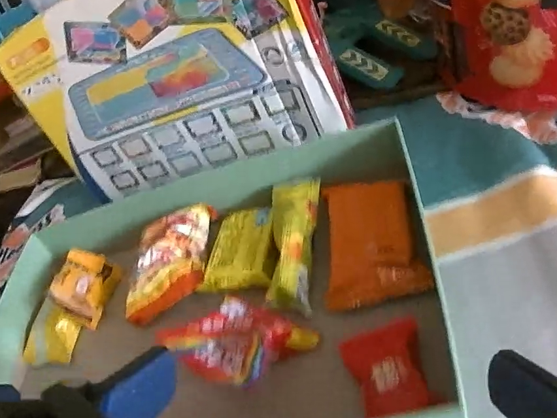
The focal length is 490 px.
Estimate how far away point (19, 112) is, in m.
0.734
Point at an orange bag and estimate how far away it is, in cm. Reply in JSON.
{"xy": [168, 262], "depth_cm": 36.2}
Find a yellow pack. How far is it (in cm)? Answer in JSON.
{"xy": [53, 331], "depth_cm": 37.7}
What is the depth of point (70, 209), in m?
0.567
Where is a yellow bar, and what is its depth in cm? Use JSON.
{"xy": [240, 250], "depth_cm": 37.2}
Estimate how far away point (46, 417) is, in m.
0.073
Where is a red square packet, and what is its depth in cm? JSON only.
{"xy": [388, 370], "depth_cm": 26.6}
